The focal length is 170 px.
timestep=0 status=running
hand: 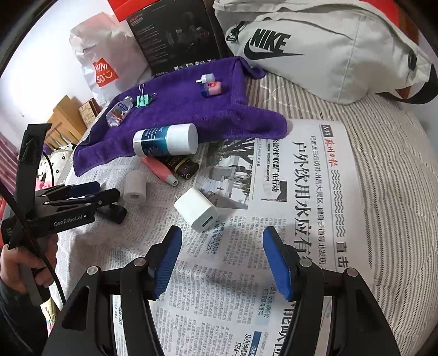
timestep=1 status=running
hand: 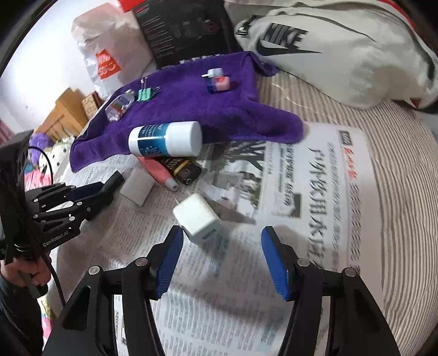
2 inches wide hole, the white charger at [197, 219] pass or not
yep
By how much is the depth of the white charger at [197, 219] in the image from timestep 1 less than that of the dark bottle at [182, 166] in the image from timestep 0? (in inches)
2.7 inches
